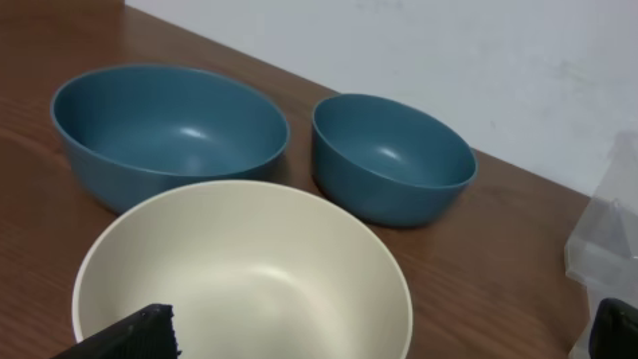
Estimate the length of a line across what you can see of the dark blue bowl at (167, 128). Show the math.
Actual size ≈ 16.4 cm
Opposite edges: (67, 151), (272, 103)
Size in pixels = √((272 - 67)² + (151 - 103)²) = 211 px
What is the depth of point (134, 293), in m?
0.24
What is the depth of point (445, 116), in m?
0.62
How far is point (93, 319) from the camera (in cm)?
19.7
